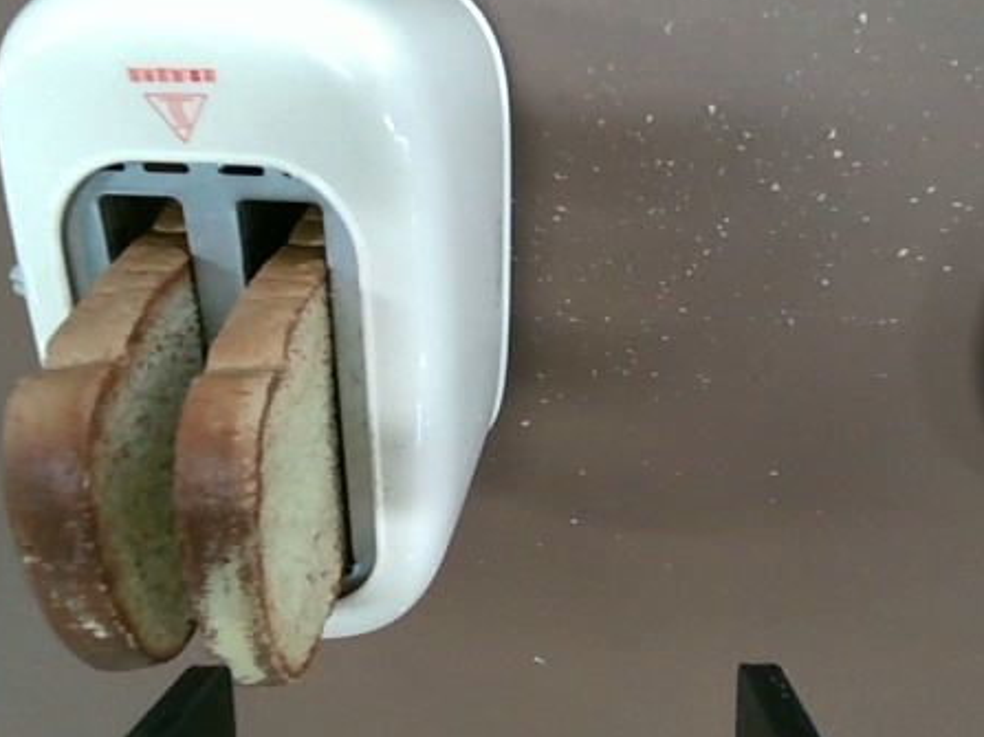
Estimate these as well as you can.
Current distance from fingertips to the bread seen at (91, 423) in centimeters?
Answer:
11.1
